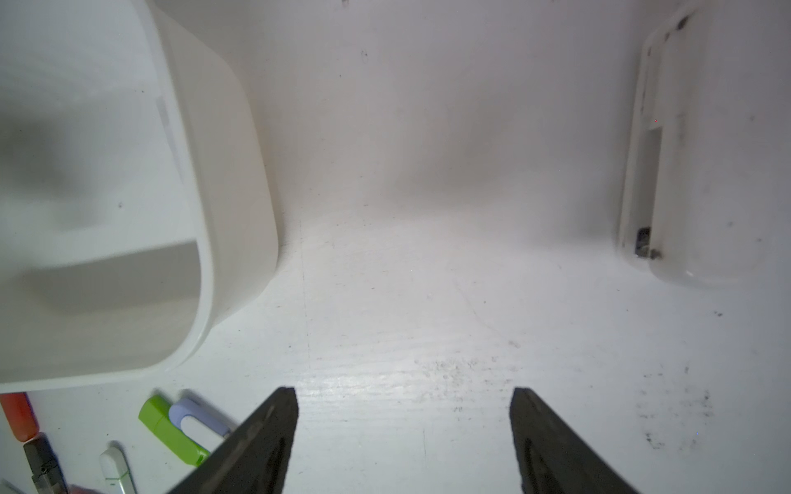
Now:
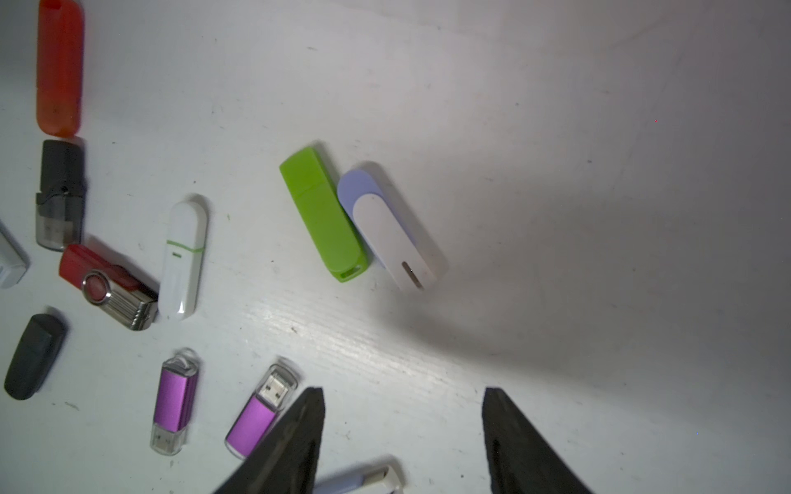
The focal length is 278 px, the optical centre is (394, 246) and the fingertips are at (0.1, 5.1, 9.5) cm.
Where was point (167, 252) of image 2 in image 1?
[107, 484]
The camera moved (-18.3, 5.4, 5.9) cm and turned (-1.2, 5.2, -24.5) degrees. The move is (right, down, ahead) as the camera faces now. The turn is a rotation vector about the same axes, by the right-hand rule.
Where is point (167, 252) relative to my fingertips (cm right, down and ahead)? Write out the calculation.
Same point in image 1: (107, 484)
Lens distortion: small
Corrected for the turn = (107, 484) rotated by (1.2, -5.2, 24.5) degrees = (-30, 343)
Disparity in x = -30 - 167 = -197 px
Pixels from centre = -30 - 394 = -424 px
Depth = (focal length * move right - pixels from centre * move ahead) / disparity = (278 * (-18.3) - (-424) * 5.9) / (-197) = (-5087.4 - (-2501.6)) / (-197) = -2585.8 / (-197) = 13.1 cm
Right of the camera = (x - centre x) * depth / focal length = (167 - 394) * 13.1 / 278 = -10.7 cm
Down from the camera = (y - centre y) * depth / focal length = (252 - 246) * 13.1 / 278 = 0.3 cm
Offset = (right, down, depth) - fingertips = (-10.7, 0.3, 13.1) - (0.1, 5.1, 9.5) = (-10.8, -4.8, 3.6) cm
If I closed now, would that point be between the fingertips? no
